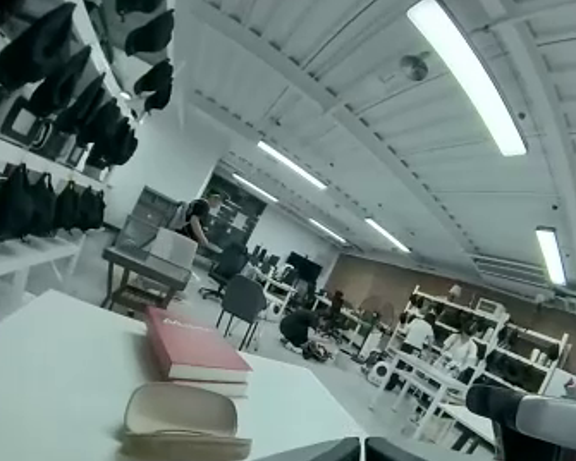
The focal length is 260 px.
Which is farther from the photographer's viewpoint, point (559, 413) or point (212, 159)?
point (212, 159)

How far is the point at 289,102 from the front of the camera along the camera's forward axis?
338.8 centimetres

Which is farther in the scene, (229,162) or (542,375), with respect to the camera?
(229,162)

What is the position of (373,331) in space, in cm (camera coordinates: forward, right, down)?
(425.0, 151.9, 178.4)

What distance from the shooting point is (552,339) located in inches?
83.93

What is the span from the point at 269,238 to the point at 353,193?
1.739m

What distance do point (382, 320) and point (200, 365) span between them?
4.431 m

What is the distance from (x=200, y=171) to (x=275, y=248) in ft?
6.773

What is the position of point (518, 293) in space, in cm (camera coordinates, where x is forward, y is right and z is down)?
(309.8, 371.1, 79.9)

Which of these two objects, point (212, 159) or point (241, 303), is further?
point (212, 159)

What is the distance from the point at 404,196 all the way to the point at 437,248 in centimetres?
122.6

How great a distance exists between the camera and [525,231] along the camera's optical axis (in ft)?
8.224

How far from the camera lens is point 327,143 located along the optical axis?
3.803 m

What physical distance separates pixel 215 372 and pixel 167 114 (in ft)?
18.400

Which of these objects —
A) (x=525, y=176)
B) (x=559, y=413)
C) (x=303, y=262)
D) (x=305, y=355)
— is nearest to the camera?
(x=559, y=413)

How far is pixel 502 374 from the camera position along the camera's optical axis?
2.400 meters

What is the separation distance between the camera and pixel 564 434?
5.7 cm

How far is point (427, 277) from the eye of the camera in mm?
4223

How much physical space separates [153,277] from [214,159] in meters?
3.857

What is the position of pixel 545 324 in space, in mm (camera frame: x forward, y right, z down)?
(2499, 3832, 1160)

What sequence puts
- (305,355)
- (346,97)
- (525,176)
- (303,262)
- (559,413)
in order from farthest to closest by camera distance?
(303,262), (305,355), (346,97), (525,176), (559,413)

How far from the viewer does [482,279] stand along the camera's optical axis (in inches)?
145.03

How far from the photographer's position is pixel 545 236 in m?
1.801
